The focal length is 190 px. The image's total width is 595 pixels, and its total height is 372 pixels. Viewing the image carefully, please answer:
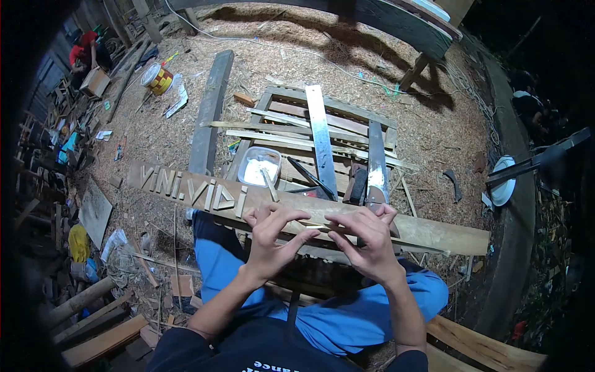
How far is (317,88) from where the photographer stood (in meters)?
0.444

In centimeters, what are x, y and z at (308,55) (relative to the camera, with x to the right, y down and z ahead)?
(2.2, -85.6, 98.2)

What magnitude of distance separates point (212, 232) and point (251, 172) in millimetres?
212

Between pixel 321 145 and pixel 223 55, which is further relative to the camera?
pixel 223 55

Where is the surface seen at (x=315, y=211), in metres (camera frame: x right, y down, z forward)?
(0.022, 0.042, 0.404)

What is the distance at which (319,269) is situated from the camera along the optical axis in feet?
2.575

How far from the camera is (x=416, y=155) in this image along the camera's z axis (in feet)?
2.982

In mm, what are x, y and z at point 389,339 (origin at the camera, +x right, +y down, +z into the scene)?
(205, 360, 325)

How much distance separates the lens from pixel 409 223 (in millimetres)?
403

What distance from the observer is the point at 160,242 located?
740mm

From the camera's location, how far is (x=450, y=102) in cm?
104.6

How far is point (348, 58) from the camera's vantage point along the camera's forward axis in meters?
0.970

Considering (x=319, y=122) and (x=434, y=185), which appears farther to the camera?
(x=434, y=185)

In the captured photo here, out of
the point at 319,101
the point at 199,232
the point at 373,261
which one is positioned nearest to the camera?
the point at 373,261

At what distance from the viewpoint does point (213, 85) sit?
85.5 centimetres

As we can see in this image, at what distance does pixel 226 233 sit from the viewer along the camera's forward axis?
1.609ft

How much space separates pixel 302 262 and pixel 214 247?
15.95 inches

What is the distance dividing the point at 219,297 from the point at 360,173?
0.398 meters

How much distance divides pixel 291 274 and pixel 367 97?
1.025 meters

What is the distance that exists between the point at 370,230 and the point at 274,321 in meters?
0.346

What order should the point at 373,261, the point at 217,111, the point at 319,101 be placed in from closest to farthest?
the point at 373,261 < the point at 319,101 < the point at 217,111

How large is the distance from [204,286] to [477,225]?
1.549 m

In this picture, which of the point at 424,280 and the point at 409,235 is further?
the point at 409,235
